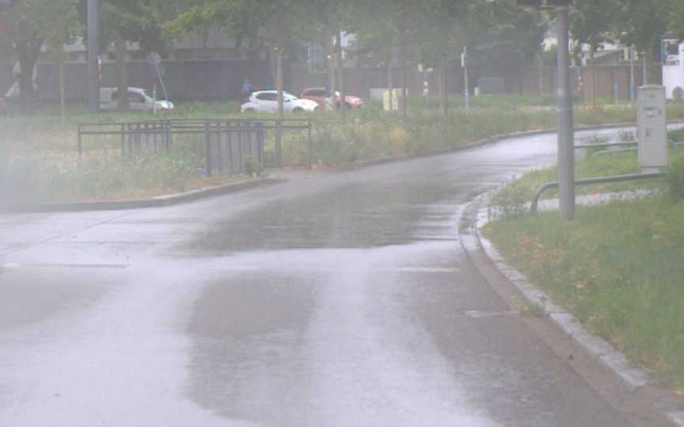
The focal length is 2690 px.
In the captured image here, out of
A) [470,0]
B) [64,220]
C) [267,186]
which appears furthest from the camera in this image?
[470,0]

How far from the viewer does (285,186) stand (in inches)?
1678

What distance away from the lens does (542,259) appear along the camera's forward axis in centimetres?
2382

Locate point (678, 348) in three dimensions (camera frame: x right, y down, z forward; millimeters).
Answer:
(1861, 741, 14955)

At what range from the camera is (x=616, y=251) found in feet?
73.7

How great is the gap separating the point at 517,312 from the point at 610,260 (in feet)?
10.2

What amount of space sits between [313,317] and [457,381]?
4.01 meters

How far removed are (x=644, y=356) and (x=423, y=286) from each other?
21.2 ft

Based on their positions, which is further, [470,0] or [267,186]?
[470,0]

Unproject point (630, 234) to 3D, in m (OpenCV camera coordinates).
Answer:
(2.60, 0.19, 24.37)

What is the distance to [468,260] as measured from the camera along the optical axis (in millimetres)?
24889

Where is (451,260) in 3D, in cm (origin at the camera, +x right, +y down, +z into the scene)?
(101, 43, 2489)

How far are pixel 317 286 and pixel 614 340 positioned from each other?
5.25 meters

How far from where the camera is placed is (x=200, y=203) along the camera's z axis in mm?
37129

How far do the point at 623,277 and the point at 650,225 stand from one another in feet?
12.5

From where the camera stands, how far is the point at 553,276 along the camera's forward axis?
21868 millimetres

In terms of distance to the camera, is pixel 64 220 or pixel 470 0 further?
pixel 470 0

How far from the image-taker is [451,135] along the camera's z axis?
2417 inches

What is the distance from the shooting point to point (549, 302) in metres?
20.0

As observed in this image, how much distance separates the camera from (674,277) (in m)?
19.6

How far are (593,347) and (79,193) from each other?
749 inches

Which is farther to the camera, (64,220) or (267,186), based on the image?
(267,186)

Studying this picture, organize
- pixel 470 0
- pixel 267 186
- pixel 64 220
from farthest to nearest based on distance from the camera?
pixel 470 0 > pixel 267 186 > pixel 64 220
